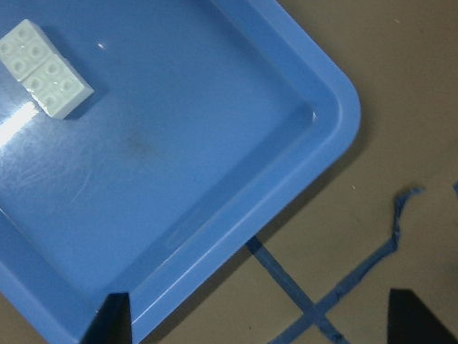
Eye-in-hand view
Q1. State the lateral offset of the block located at (55, 84) with respect to the gripper tips. In cm, please. No need to be exact. Say it as you would aloud.
A1. Left by fourteen centimetres

Q2. sideways and vertical correction to aim the gripper at the tray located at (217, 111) (cm)? No need to be exact. Say it as you would aloud.
A2. Left by two centimetres, up by seven centimetres

